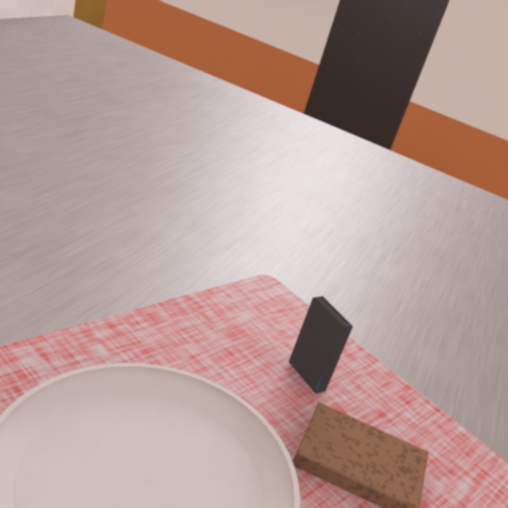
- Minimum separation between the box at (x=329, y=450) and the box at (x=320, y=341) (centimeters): 1.6 cm
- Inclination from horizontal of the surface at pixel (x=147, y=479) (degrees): 0 degrees
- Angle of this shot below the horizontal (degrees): 28 degrees
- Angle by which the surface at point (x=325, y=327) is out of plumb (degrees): 0 degrees
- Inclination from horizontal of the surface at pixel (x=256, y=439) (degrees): 26 degrees
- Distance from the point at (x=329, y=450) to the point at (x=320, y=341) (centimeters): 6.5 cm
